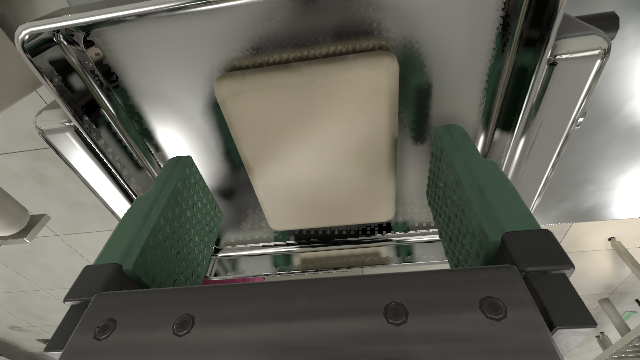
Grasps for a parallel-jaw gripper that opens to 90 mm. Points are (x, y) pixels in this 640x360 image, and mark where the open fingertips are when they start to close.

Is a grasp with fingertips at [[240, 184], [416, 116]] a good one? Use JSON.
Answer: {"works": true}

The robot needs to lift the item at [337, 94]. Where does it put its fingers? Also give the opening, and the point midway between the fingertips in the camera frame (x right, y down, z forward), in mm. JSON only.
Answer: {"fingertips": [[226, 163], [419, 141]], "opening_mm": 90, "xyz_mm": [0, -12, 141]}

